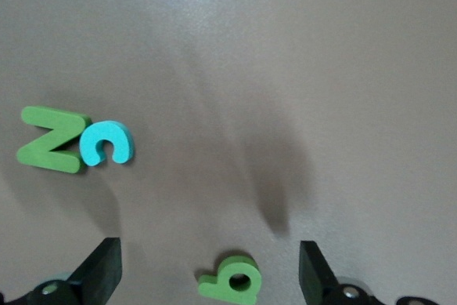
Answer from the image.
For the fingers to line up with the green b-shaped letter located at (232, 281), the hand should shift 1.1 cm to the right.
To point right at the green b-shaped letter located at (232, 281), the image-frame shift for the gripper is down.
